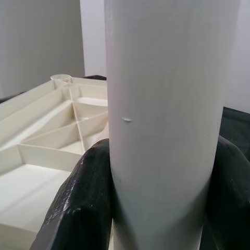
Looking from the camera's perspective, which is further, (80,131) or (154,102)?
(80,131)

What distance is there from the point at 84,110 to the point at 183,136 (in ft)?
1.383

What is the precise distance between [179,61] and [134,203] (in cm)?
4.3

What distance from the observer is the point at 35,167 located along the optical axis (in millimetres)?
323

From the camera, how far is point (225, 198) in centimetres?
5.9

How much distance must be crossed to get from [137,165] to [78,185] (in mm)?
18

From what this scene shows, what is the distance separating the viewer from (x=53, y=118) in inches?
16.39

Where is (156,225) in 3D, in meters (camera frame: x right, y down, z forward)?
(0.010, 0.031, 0.065)

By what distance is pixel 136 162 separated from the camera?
59 millimetres

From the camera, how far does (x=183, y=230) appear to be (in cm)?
6.7

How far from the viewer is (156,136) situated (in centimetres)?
5.6

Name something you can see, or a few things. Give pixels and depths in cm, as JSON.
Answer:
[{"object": "leg", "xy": [168, 114], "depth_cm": 5.4}]

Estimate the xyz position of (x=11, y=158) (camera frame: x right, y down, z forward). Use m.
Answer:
(-0.170, 0.051, 0.327)

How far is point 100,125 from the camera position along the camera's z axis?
0.415 meters

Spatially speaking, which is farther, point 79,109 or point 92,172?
point 79,109

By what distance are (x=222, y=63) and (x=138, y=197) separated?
45 mm

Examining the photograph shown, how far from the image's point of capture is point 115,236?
76mm

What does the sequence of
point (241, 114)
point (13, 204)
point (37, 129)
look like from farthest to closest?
point (241, 114), point (37, 129), point (13, 204)
